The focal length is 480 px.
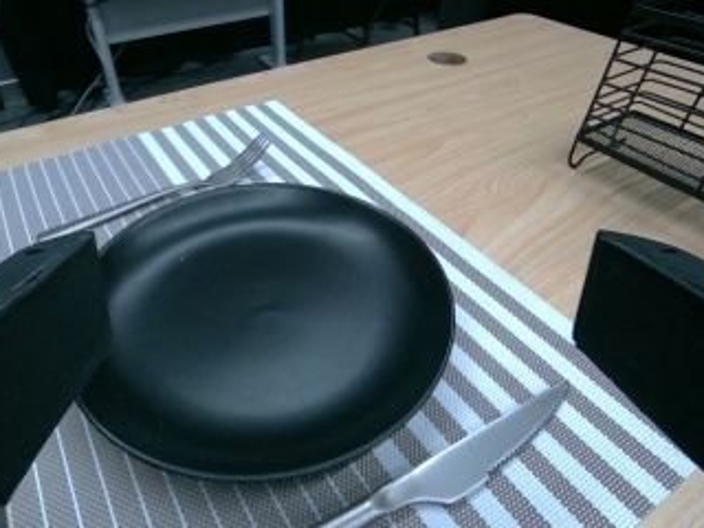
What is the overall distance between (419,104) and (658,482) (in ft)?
1.30

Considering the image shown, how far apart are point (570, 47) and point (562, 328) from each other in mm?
522

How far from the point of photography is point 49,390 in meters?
0.07

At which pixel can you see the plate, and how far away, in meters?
(267, 320), 0.275 meters

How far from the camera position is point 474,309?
0.30m

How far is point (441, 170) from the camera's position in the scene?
1.368ft

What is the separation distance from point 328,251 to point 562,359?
15.1 cm

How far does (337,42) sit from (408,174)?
2.34 meters

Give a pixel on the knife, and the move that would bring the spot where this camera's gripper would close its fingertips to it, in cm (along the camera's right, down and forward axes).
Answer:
[463,463], offset (5.5, 9.6, 11.6)

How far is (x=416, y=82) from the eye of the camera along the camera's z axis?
558mm

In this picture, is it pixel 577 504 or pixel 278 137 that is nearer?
pixel 577 504

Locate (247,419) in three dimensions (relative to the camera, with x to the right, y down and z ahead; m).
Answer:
(-0.051, 0.076, 0.230)

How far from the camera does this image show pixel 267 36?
2.39 meters

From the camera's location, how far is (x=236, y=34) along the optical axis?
7.489 ft

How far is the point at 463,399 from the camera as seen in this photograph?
0.25m

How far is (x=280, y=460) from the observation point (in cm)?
20.1

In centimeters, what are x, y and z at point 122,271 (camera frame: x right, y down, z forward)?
(-13.9, 0.5, 27.8)

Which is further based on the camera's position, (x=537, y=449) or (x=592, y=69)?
(x=592, y=69)
